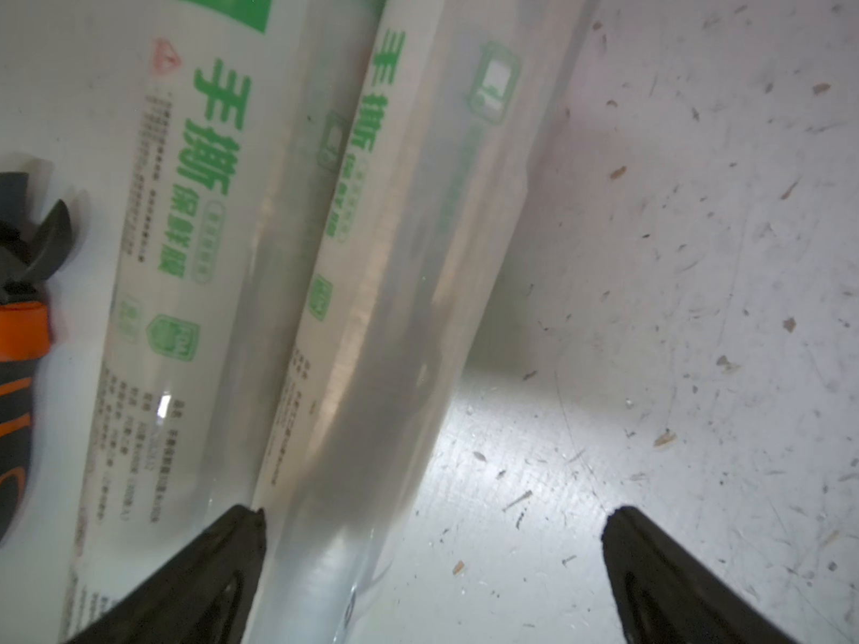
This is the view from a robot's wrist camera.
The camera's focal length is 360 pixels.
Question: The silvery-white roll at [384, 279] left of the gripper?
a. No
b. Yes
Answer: b

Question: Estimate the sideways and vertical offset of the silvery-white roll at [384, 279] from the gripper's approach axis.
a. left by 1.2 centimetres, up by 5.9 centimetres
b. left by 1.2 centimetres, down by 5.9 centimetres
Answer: a

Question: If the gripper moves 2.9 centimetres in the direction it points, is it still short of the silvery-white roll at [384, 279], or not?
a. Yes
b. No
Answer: b

